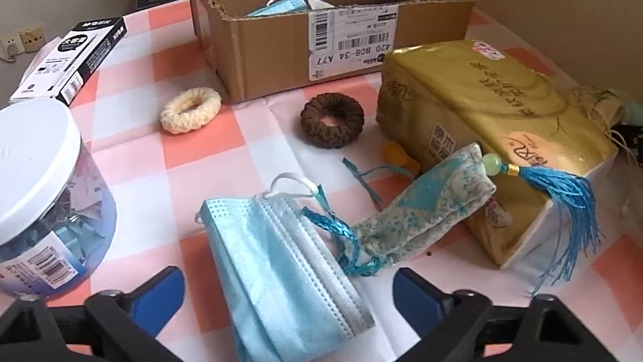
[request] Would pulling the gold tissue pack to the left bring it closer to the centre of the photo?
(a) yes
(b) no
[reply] (a) yes
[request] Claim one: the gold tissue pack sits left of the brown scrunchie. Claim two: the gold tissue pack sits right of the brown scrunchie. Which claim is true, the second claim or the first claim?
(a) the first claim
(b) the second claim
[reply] (b) the second claim
